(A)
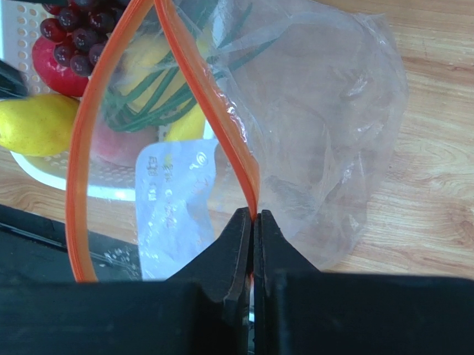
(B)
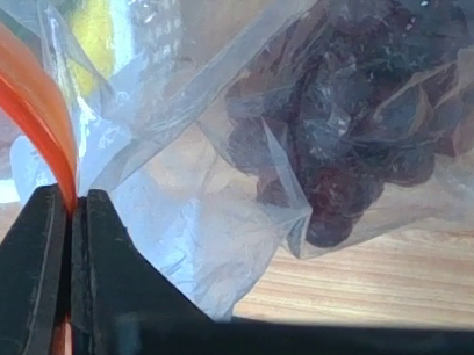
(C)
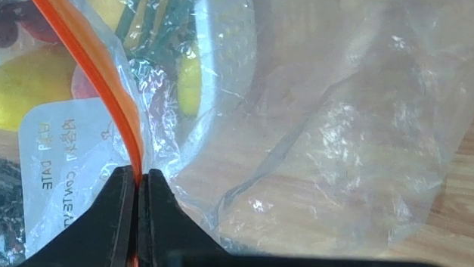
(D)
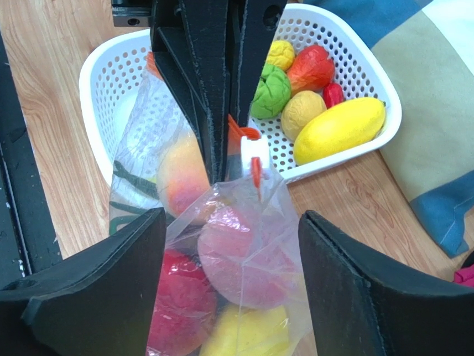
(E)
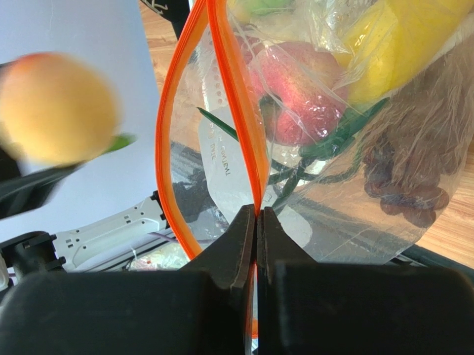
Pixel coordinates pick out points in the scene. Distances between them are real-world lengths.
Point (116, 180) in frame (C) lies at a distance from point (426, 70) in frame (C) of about 0.223 m.
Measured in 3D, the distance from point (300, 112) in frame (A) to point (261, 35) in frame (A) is 0.082 m.
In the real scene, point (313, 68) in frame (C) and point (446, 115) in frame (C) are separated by 0.080 m, point to point.
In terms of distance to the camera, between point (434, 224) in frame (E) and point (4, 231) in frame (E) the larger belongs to point (4, 231) in frame (E).
